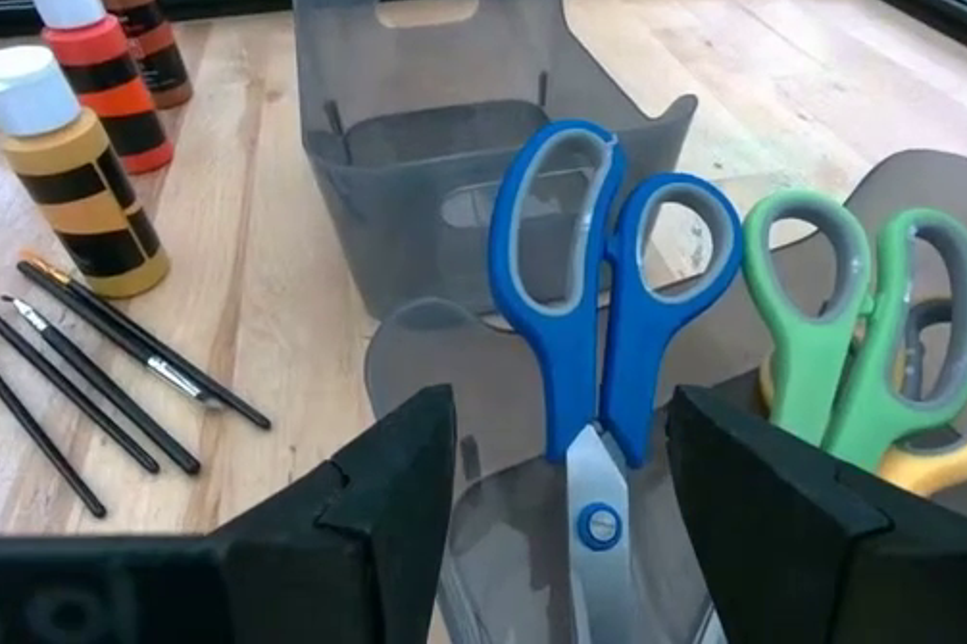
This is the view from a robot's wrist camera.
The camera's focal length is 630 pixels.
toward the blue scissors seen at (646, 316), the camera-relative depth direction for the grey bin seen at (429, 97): closer
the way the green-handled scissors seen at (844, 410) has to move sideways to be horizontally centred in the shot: left.
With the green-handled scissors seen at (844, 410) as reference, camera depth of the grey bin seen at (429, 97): farther.
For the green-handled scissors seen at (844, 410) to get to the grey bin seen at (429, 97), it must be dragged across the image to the left.
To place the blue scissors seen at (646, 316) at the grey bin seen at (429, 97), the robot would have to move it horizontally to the left in the image.
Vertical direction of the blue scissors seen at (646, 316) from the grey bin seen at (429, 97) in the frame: down
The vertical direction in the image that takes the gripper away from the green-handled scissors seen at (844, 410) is up.
